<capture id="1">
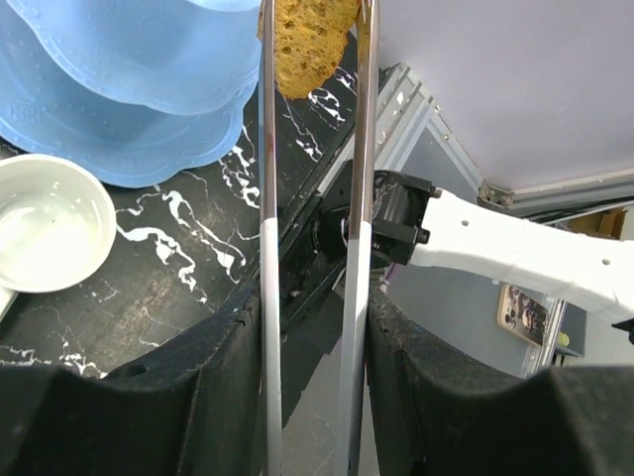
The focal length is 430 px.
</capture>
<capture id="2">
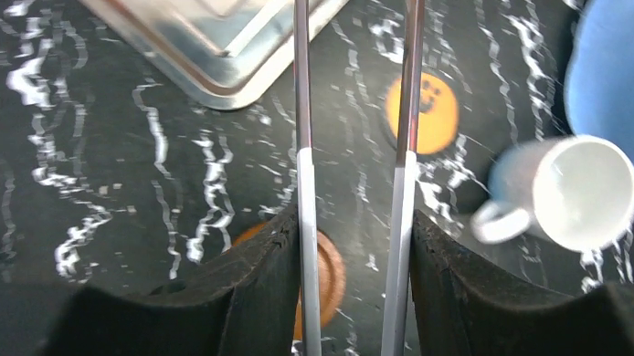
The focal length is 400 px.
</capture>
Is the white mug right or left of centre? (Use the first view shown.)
left
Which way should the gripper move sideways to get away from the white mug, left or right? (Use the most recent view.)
left
